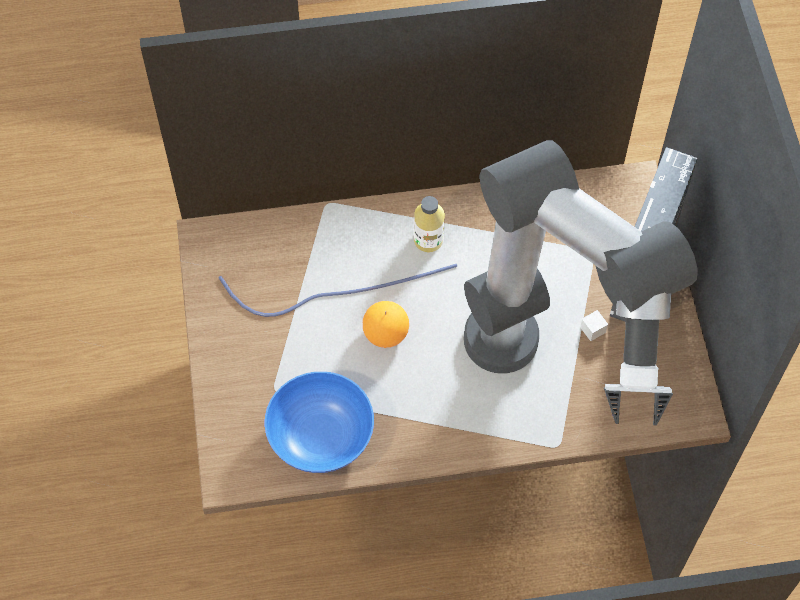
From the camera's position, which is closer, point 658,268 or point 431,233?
point 658,268

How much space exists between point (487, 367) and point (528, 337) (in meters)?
0.090

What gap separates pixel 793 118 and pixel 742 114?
1.777 metres

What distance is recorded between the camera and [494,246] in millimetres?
2358

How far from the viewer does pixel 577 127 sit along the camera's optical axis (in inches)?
119.49

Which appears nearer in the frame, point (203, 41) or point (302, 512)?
point (203, 41)

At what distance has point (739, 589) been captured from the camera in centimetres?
234.9

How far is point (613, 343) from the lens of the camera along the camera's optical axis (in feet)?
8.814

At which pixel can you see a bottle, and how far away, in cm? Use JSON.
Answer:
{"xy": [428, 225], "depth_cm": 269.5}

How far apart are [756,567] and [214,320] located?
40.58 inches

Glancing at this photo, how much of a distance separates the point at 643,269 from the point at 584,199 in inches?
5.27

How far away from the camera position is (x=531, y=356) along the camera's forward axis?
2648 millimetres

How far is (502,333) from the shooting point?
8.464 ft

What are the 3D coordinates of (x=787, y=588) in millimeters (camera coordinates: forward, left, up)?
(2384, -611, -455)

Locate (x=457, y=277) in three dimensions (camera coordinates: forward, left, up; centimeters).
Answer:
(274.9, -10.4, 4.1)

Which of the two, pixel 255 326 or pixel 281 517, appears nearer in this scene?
pixel 255 326

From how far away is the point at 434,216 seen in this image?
2.688m

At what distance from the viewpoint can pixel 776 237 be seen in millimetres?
2261
